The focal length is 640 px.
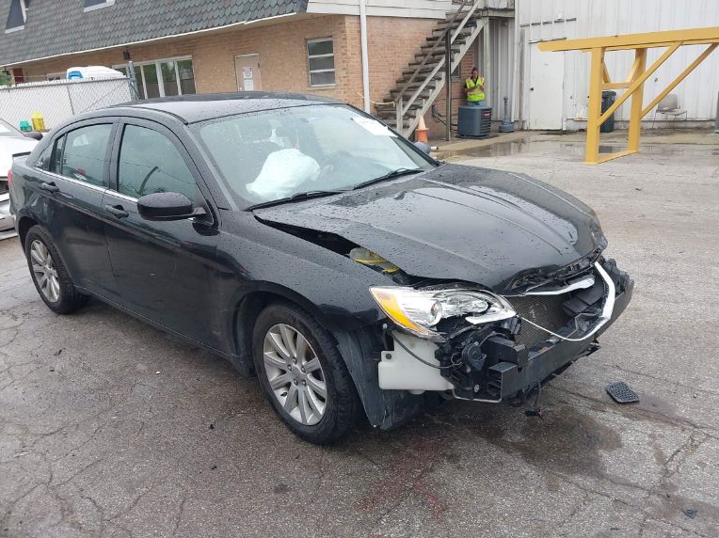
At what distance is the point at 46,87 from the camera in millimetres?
14429

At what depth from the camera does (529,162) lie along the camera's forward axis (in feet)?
39.8

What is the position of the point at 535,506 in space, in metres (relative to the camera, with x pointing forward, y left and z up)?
(2.74, -0.75, -1.01)

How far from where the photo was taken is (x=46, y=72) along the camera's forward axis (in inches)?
943

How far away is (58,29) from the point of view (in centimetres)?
2175

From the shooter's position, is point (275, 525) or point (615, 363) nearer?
point (275, 525)

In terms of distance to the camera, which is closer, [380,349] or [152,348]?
[380,349]

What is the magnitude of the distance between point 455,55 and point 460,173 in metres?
13.2

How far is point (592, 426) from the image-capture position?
10.7 ft

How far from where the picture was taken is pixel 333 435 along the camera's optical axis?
313 centimetres

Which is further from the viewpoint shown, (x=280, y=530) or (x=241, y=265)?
(x=241, y=265)

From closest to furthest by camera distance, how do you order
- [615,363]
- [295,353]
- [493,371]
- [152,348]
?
1. [493,371]
2. [295,353]
3. [615,363]
4. [152,348]

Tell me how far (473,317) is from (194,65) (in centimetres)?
1754

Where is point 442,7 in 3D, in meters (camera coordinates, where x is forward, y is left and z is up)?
(16.81, -2.18, 6.85)

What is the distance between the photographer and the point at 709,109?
47.7 ft

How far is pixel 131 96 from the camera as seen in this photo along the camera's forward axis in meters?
14.6

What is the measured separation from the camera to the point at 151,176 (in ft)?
12.9

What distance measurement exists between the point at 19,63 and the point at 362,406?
2533 cm

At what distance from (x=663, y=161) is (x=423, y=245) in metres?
9.70

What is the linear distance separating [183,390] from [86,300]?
1881mm

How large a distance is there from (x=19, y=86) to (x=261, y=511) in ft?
47.8

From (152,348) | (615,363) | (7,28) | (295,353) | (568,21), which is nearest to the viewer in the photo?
(295,353)

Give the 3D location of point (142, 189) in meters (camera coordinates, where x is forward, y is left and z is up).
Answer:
(3.97, 1.34, 0.49)
